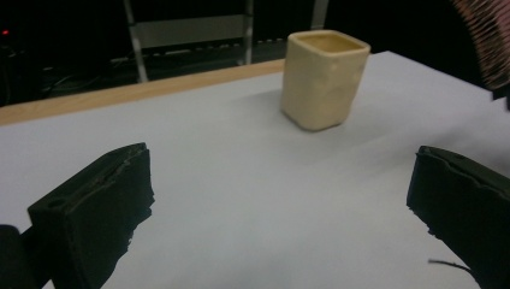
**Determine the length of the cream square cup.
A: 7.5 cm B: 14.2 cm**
B

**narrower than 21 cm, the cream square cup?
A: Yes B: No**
A

